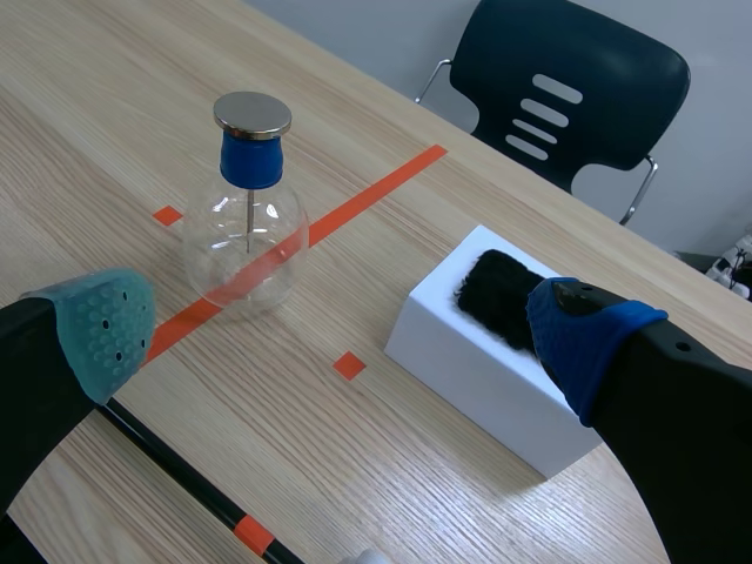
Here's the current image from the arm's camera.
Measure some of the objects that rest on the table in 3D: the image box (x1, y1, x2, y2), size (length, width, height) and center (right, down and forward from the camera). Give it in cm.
- clear glass jar: [183, 93, 308, 313], [8.2, 6.6, 15.3], [-9.2, -4.1, 32.5] cm

